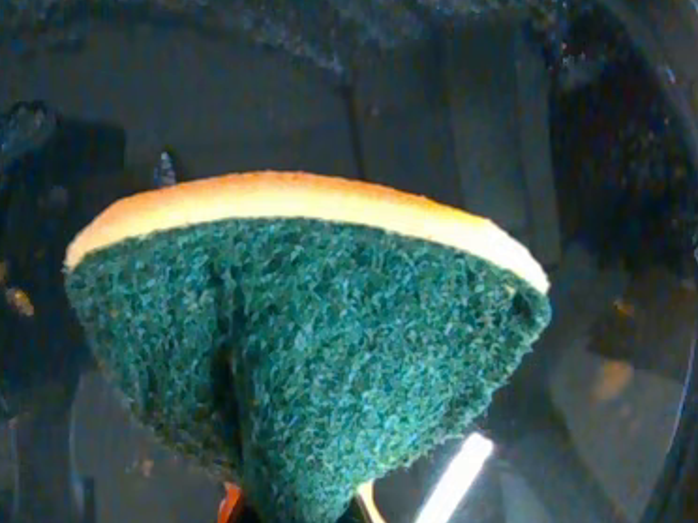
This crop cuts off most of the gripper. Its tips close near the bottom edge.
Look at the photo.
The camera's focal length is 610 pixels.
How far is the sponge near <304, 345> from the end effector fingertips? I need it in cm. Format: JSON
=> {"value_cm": 3.6}
